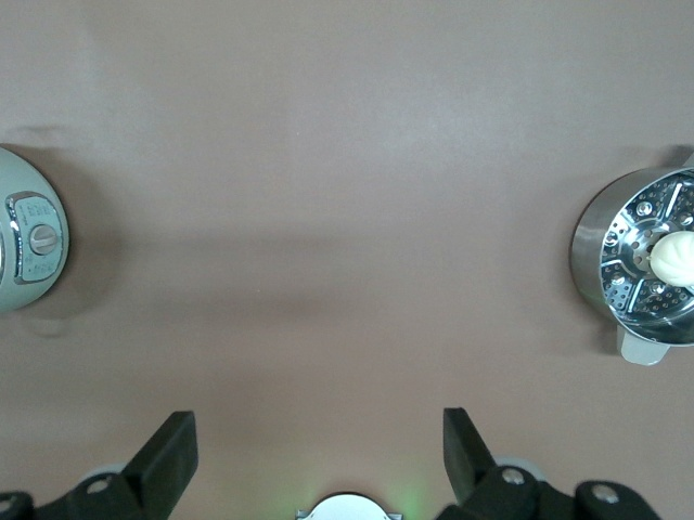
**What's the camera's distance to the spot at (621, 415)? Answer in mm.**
It's about 674 mm away.

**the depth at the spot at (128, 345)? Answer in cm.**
The spot at (128, 345) sits about 67.1 cm away.

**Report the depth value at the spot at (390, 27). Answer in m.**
Around 0.564 m.

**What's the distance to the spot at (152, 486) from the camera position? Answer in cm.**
11.5 cm, roughly.

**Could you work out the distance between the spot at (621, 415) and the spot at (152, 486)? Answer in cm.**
It's about 77.1 cm.

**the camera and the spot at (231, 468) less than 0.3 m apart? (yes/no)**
No.

